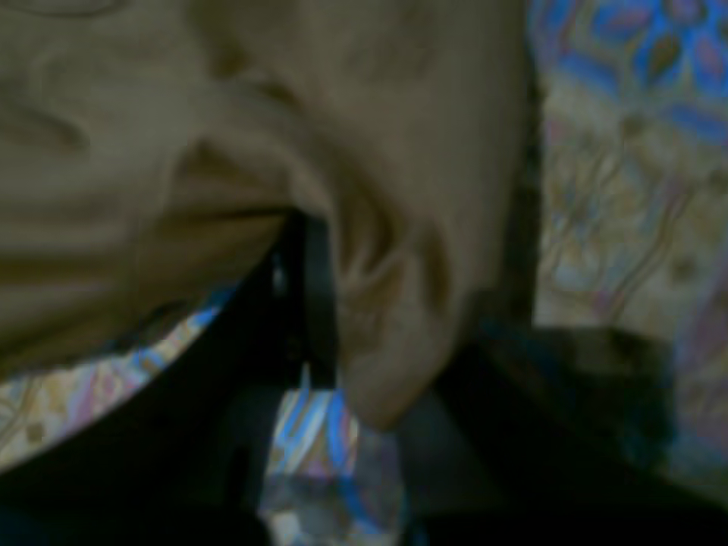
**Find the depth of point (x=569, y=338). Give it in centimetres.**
15.0

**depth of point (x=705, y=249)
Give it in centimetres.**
14.8

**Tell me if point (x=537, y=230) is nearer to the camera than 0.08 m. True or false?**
False

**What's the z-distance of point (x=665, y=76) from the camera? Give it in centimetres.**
15.2

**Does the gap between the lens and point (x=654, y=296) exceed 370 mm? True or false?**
False

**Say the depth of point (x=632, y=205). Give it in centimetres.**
15.0

